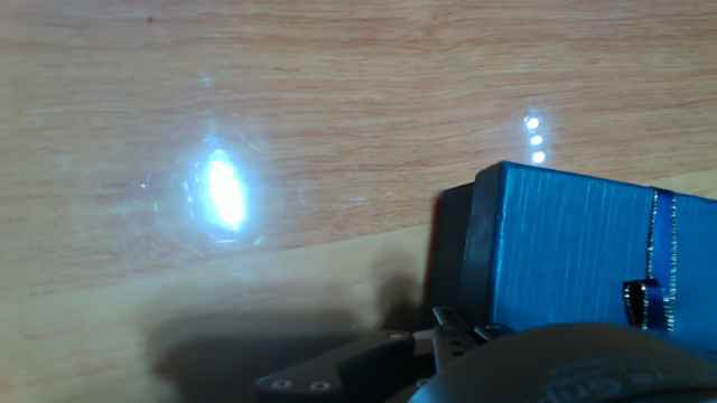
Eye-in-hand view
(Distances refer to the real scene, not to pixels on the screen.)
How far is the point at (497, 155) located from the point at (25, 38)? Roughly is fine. 25 cm.
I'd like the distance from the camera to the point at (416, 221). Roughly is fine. 28 cm.
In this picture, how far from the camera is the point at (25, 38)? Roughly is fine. 23 cm.
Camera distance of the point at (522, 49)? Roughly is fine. 31 cm.
